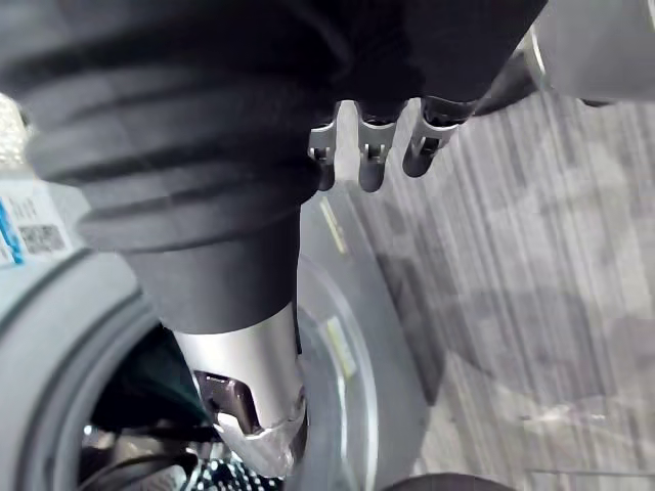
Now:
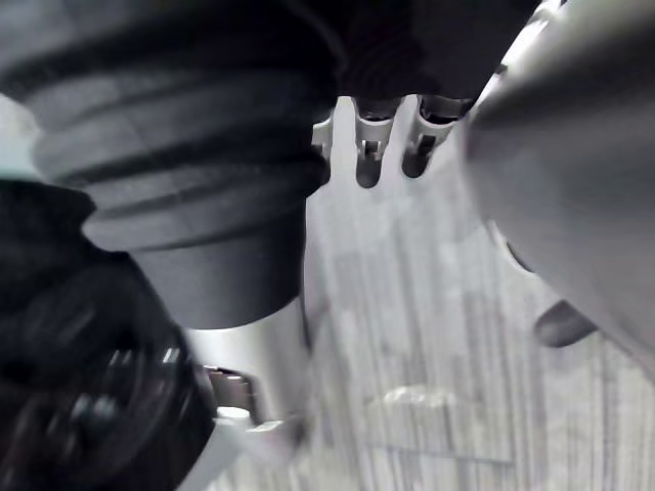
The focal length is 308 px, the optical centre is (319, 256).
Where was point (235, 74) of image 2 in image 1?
on the gripper
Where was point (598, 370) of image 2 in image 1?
out of view
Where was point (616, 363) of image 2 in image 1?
out of view
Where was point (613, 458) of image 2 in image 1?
out of view
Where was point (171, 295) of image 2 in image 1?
on the gripper
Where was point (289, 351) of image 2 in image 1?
on the gripper
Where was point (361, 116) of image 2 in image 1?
on the gripper
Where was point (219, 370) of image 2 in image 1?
on the gripper
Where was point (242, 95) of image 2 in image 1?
on the gripper
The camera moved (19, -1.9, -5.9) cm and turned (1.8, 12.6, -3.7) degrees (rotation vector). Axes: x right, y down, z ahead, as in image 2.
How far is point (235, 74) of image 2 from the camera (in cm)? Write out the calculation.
Match in image 1: it moves with the camera, so can't triangulate
Depth by eye ≈ 4.6 cm
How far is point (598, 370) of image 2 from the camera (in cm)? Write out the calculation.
Match in image 1: out of view, so can't triangulate
Depth by eye ≈ 53.3 cm
